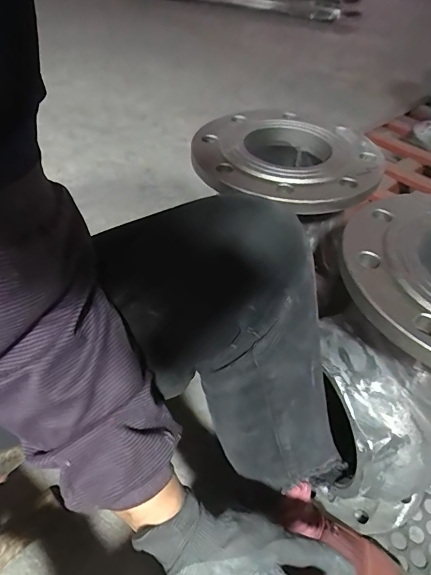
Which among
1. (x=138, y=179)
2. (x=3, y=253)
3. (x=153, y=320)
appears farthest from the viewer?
(x=138, y=179)

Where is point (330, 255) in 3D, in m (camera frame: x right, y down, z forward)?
(0.151, -0.042, 0.514)

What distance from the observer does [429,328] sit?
27.8 centimetres

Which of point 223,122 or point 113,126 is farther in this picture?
point 113,126

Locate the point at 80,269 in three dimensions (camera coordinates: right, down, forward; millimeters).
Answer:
(-83, -11, 243)

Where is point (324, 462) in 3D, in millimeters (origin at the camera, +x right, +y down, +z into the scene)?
(108, 173, 389)

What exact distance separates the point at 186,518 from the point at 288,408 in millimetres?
115

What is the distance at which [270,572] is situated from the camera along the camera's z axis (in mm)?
272

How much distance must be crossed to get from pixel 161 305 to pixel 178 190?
93.1 centimetres

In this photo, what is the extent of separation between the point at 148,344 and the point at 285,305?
0.10 meters

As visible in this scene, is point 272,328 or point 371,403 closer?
point 272,328

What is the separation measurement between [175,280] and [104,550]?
39.9 centimetres

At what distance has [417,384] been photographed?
0.33m

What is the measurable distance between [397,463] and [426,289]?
0.16m

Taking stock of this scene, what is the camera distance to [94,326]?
0.26 meters

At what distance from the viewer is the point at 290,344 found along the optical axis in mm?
299

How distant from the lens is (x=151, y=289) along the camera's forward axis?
277 millimetres

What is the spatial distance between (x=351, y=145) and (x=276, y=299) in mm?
283

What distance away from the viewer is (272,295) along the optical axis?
0.872 ft

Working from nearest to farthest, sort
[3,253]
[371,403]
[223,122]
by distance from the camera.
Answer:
1. [3,253]
2. [371,403]
3. [223,122]

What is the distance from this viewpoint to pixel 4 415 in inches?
9.95

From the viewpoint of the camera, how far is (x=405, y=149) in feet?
3.63

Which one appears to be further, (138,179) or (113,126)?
(113,126)
